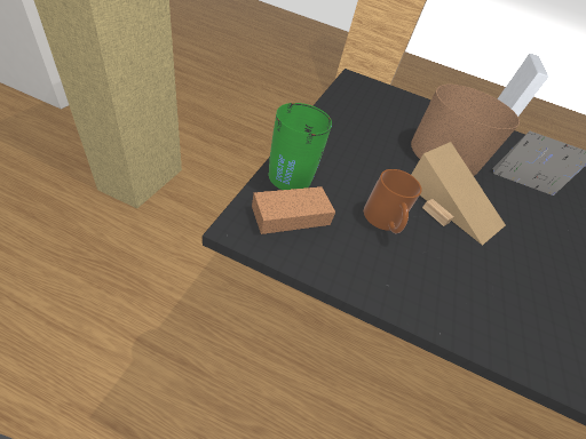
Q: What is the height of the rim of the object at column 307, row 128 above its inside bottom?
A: 13 cm.
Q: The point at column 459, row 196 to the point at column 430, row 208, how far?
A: 6 cm.
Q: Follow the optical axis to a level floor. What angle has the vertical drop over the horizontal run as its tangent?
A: 46 degrees.
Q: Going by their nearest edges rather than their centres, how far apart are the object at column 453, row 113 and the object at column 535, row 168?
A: 3 cm.
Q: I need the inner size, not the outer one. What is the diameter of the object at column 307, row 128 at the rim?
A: 10 cm.
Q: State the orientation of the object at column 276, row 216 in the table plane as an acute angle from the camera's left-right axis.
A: 19 degrees.
